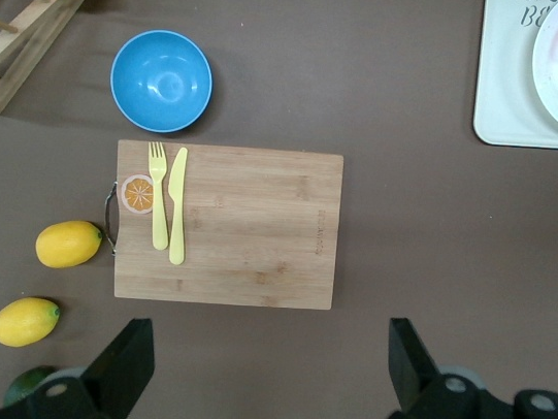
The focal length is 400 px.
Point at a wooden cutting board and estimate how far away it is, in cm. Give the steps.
Pixel: (260, 206)
Edge pixels: (118, 218), (336, 232)
Apparent size = √((336 - 118)² + (232 - 218)²) = 218 px
Real size ≈ 32.1 cm
Distance from the camera = focal length × real size / apparent size = 400 × 32.1 / 218 = 58.9 cm
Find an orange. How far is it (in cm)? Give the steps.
Pixel: (136, 192)
Edge pixels: (136, 174), (136, 213)
Apparent size = 213 - 174 = 39 px
Real size ≈ 5.6 cm
Distance from the camera = focal length × real size / apparent size = 400 × 5.6 / 39 = 57.4 cm
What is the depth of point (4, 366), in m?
0.607
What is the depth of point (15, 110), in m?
0.574
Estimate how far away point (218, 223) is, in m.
0.590
